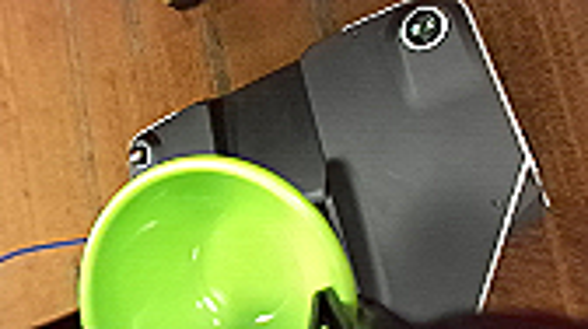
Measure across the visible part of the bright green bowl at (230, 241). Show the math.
Real size: about 11.2 cm
Endpoints: (89, 241), (334, 241)
Apparent size = 334 - 89 = 245 px
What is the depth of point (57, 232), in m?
1.19
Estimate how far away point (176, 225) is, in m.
0.16
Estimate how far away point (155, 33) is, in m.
0.99
